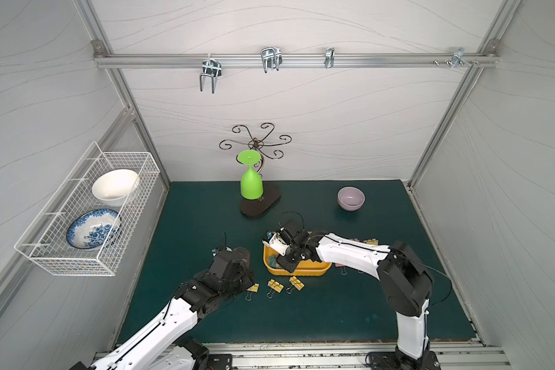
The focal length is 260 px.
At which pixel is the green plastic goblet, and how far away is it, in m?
(252, 184), 0.914 m
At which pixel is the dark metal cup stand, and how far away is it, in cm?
(241, 140), 93.9 cm
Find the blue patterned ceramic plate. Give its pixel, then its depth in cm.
(96, 225), 66.6 cm
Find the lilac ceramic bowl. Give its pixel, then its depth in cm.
(350, 198), 114.6 cm
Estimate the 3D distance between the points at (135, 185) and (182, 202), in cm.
48.2
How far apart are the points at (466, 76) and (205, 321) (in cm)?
111.7
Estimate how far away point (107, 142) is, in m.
0.801
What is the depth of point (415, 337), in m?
0.591
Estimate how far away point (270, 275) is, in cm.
93.2
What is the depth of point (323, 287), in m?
0.909
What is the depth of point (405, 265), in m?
0.557
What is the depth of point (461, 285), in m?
0.967
